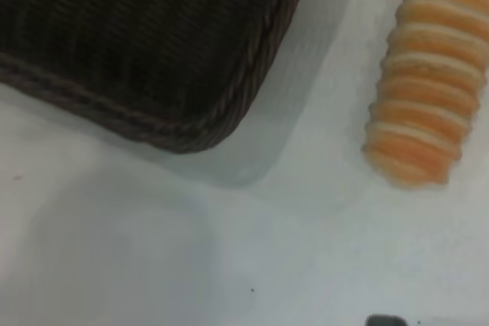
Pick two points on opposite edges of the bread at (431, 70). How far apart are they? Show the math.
Physical span ≈ 6.4 cm
Edges: (384, 57), (485, 85)
Span in the image = √((485 − 384)² + (85 − 57)²) = 105 px
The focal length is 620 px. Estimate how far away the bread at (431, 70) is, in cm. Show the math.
Distance = focal length × physical span / span in the image = 620 × 6.4 / 105 = 37.8 cm
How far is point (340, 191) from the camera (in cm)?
41.0
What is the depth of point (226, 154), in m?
0.431
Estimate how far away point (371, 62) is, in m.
0.425
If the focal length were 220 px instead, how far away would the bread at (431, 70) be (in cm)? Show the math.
Distance = focal length × physical span / span in the image = 220 × 6.4 / 105 = 13.4 cm
